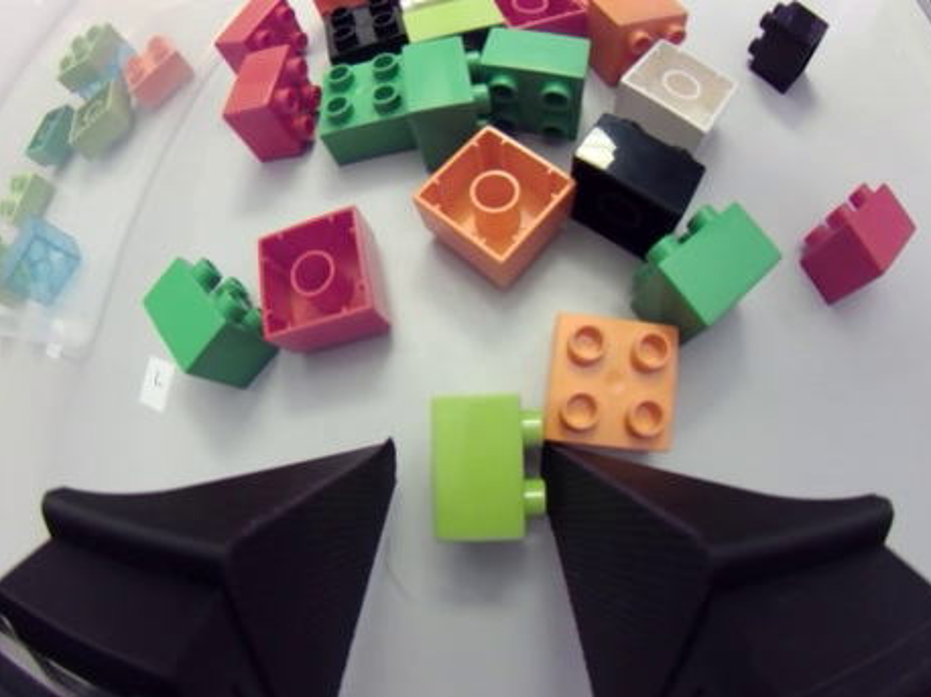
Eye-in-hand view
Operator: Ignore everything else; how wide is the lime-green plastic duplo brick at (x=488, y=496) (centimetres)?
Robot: 1.9
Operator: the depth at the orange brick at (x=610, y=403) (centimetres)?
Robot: 10.4
